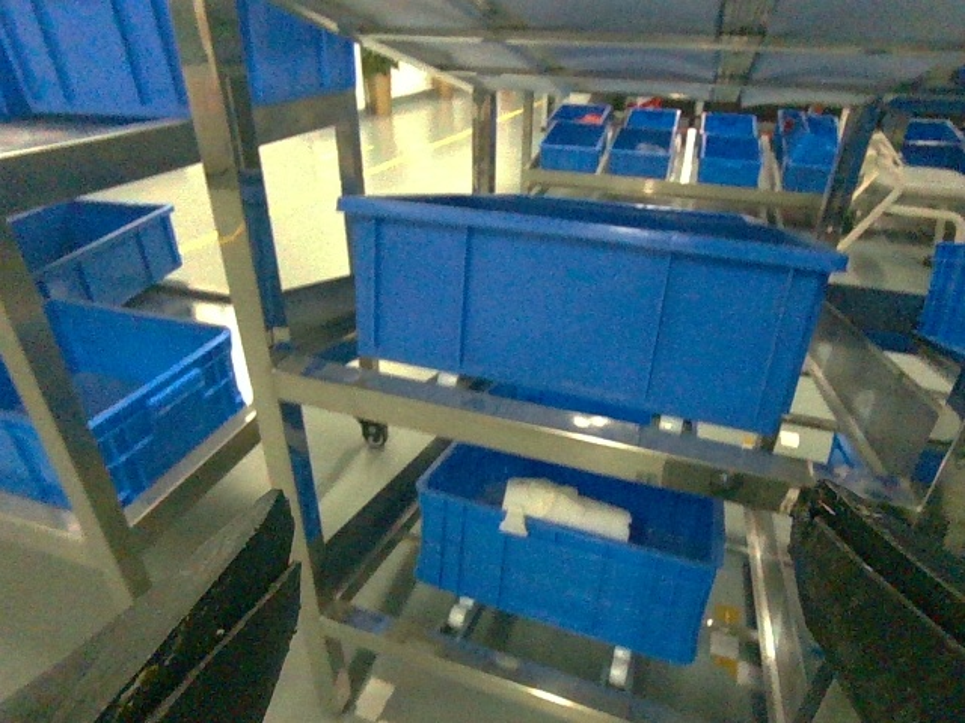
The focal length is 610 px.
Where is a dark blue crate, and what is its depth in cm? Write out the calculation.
Location: (635, 594)
Opposite edges: (421, 508), (711, 586)
Span in the image = √((711 − 421)² + (586 − 508)²) = 300 px
Physical span ≈ 40.0 cm
Depth = focal length × physical span ÷ span in the image = 610 × 40.0 ÷ 300 = 81.3 cm
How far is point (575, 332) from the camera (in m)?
0.590
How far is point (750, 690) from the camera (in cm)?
104.7
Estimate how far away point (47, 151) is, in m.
0.655
